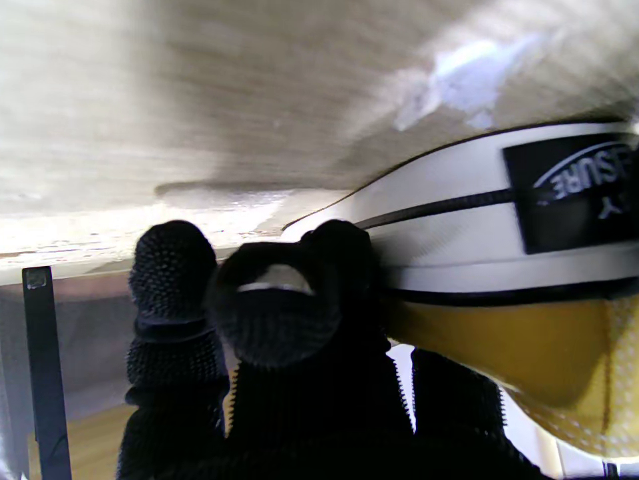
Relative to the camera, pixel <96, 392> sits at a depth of 18 in.
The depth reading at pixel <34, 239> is 5 in.
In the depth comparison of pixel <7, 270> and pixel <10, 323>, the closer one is pixel <7, 270>.
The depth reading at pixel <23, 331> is 17 in.
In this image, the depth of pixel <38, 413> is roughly 9 in.
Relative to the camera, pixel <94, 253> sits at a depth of 8 in.
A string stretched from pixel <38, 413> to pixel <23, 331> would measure 10 in.
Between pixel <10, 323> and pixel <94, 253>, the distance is 14 in.
